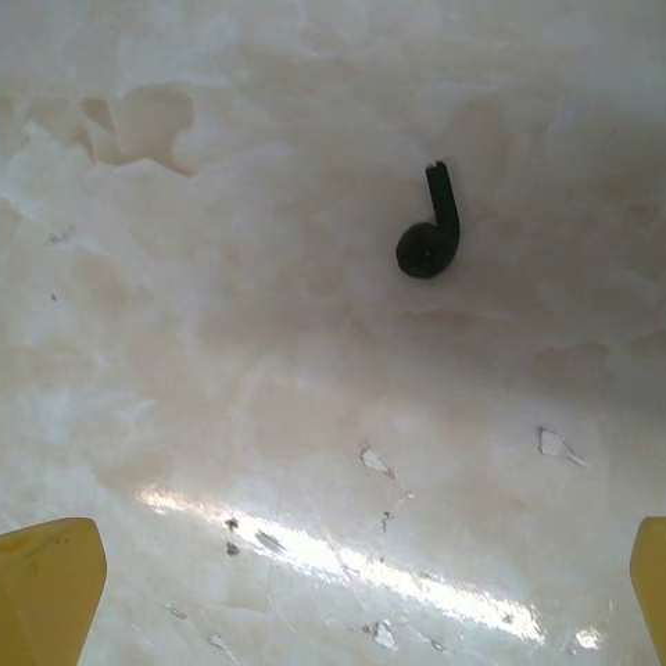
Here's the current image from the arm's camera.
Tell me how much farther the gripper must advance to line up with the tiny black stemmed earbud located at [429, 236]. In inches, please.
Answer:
3.1 inches.
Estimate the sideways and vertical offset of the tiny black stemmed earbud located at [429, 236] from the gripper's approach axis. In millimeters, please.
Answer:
Right by 17 millimeters; up by 32 millimeters.
